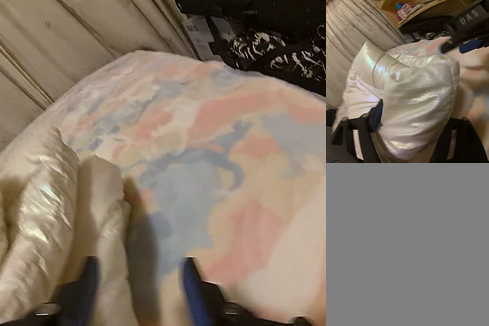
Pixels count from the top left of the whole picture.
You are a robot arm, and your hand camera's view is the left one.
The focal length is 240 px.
Operator: The spot at pixel [168, 149] vs the spot at pixel [204, 233]: is the first one farther from the camera? (yes/no)
Robot: Yes.
Operator: What's the z-distance of the pastel bedspread at [283, 180] from the camera? Use a full sentence.
Robot: The distance between the lens and the pastel bedspread at [283, 180] is 9.5 inches.
Operator: If you measured straight from the spot at pixel [168, 149] to the pastel bedspread at [283, 180] with a ruler, what would you get? Use a full sentence.
Robot: Going straight from the spot at pixel [168, 149] to the pastel bedspread at [283, 180] covers 7.8 inches.
Operator: I'd like the distance from the camera to the spot at pixel [317, 105]. Use a full sentence.
Robot: From the lens, the spot at pixel [317, 105] is about 11.5 inches away.
Operator: Any idea how far the spot at pixel [159, 299] is from the spot at pixel [54, 30]? Use a full sentence.
Robot: A straight line from the spot at pixel [159, 299] to the spot at pixel [54, 30] would be 62.6 inches long.
Operator: distance camera the spot at pixel [159, 299]
Use a full sentence.
Robot: The scene depth at the spot at pixel [159, 299] is 8.0 inches.
Operator: How far is the spot at pixel [116, 30] from where the picture was taken? Use a full sentence.
Robot: The spot at pixel [116, 30] lies at roughly 51.3 inches from the camera.
